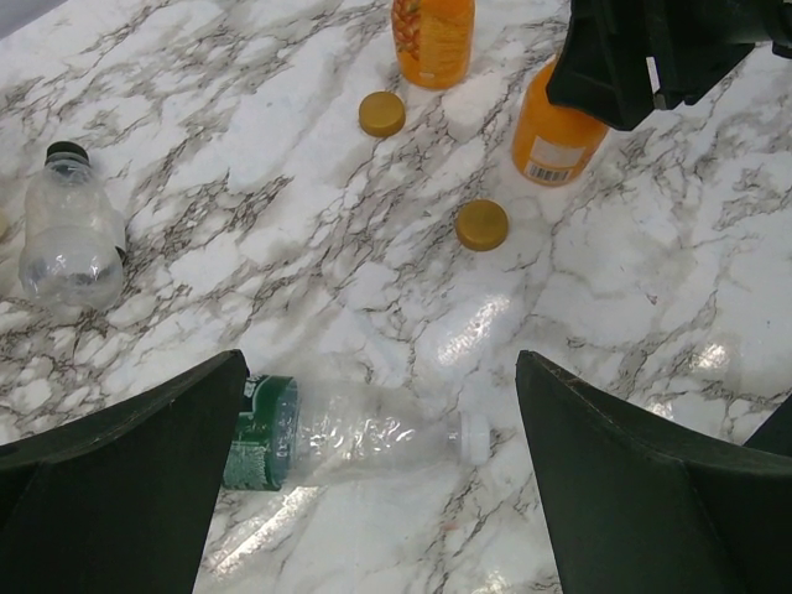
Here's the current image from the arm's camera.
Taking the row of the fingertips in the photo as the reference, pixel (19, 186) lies above it.
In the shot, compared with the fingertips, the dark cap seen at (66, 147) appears higher.
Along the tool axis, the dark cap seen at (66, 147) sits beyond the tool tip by 27.2 cm.
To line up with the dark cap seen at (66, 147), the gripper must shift left.
